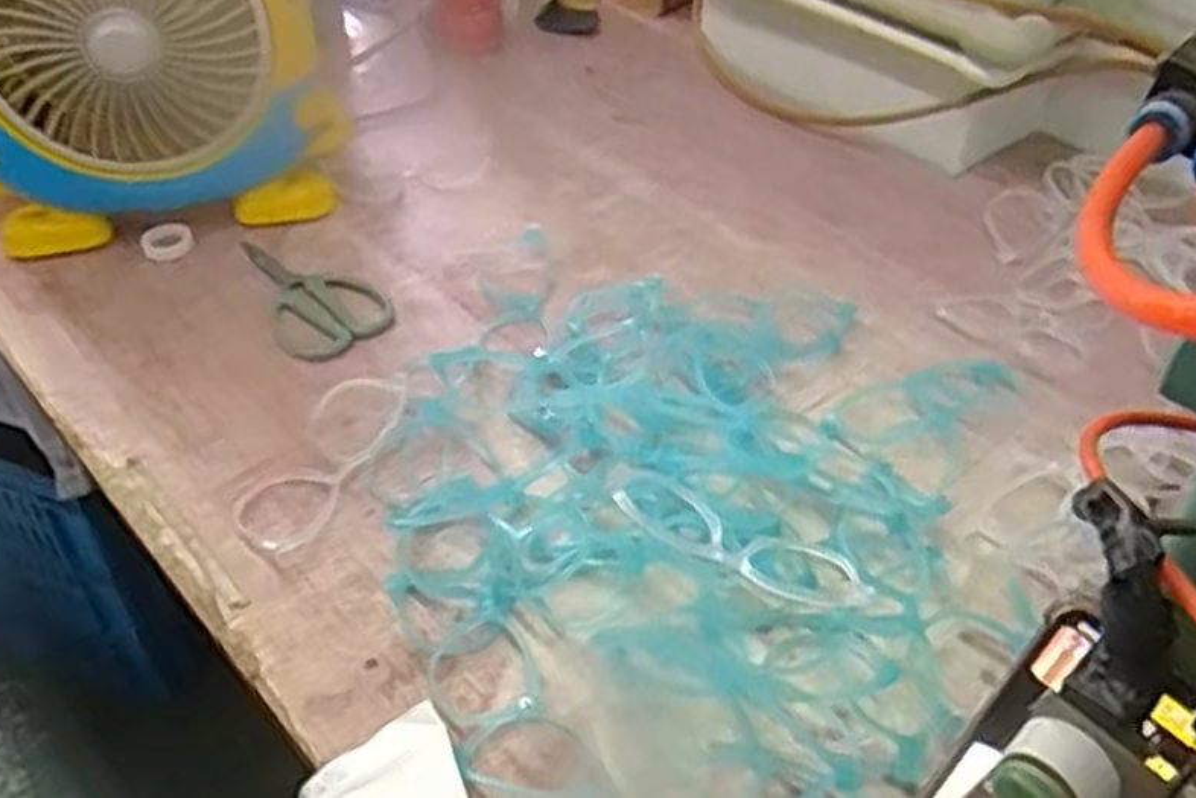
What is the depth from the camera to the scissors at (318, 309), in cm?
75.6
